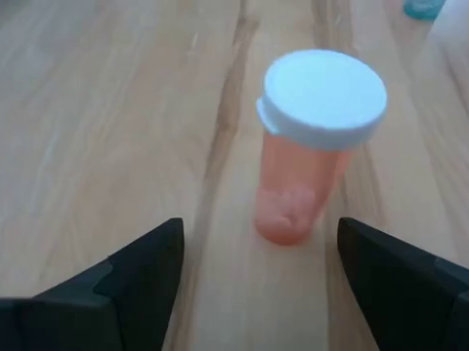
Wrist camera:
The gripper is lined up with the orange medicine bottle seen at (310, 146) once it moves 0.6 centimeters right and 3.9 centimeters up.
